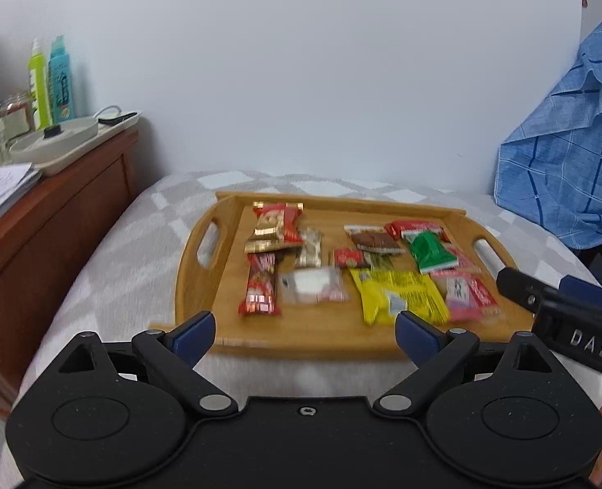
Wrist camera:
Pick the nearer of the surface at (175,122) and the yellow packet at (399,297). the yellow packet at (399,297)
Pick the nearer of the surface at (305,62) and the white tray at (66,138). the white tray at (66,138)
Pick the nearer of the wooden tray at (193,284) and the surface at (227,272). the wooden tray at (193,284)
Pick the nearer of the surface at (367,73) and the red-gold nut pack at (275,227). the red-gold nut pack at (275,227)
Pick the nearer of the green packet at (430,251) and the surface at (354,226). the green packet at (430,251)
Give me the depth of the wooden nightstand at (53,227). approximately 12 inches
